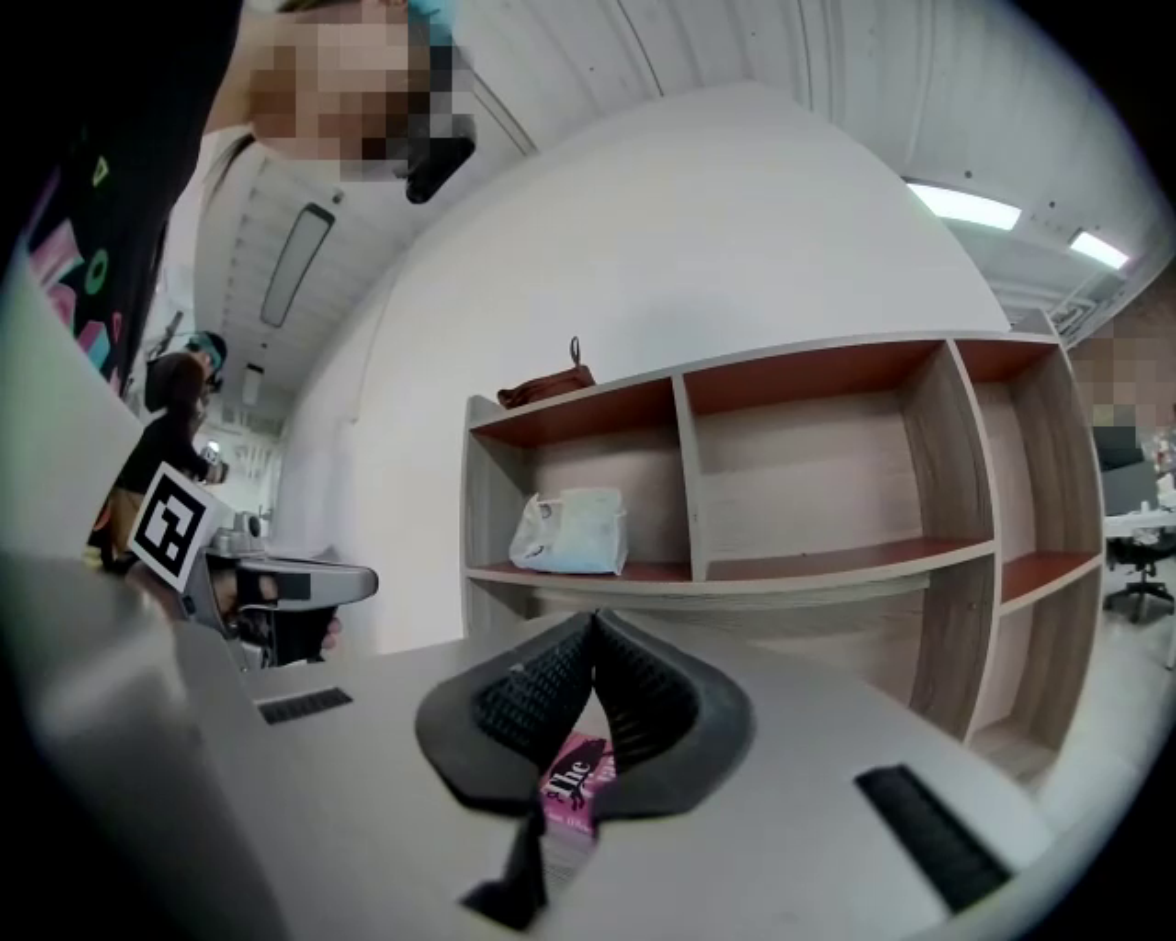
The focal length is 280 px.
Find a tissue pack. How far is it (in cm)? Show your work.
Pixel: (568, 532)
Endpoints: (567, 489), (567, 572)
Apparent size = 572 - 489 = 83 px
Real size ~ 9.5 cm
Distance from the camera = focal length * real size / apparent size = 280 * 9.5 / 83 = 32.0 cm
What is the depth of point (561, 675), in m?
0.079
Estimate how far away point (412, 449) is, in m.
0.717
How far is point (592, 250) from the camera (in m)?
0.531
